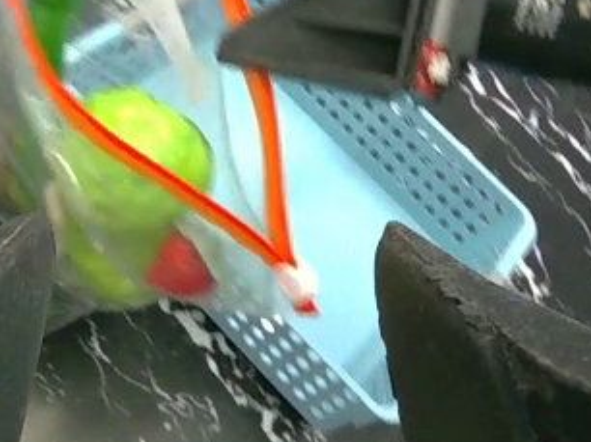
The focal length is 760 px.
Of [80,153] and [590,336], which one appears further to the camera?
[80,153]

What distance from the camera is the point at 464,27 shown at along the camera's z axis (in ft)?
0.963

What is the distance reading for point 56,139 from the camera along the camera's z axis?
0.292m

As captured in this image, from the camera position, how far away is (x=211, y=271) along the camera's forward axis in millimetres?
326

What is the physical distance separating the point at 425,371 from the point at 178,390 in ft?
1.245

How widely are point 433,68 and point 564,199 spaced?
0.455m

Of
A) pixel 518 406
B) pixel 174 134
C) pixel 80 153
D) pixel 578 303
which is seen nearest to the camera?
pixel 518 406

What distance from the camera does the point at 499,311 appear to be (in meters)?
0.100

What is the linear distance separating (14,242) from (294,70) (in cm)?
20.4

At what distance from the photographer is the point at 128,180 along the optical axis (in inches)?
11.57

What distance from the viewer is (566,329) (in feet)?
0.316

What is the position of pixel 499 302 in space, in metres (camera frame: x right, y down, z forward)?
(0.026, 0.010, 0.104)

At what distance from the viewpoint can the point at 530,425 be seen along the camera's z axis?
7.9cm

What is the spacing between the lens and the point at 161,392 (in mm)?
469

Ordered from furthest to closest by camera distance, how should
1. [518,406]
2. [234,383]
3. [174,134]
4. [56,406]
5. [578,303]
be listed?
[578,303]
[234,383]
[56,406]
[174,134]
[518,406]

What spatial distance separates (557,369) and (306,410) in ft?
1.387

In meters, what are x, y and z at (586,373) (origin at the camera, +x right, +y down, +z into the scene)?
(0.028, 0.015, 0.079)

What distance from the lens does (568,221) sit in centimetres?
69.8

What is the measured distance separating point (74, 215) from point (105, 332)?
180 millimetres

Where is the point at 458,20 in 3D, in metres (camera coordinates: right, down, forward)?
(0.063, -0.078, 0.294)

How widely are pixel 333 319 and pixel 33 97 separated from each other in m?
0.307

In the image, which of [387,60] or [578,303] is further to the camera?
[578,303]

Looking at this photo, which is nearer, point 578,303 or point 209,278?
point 209,278
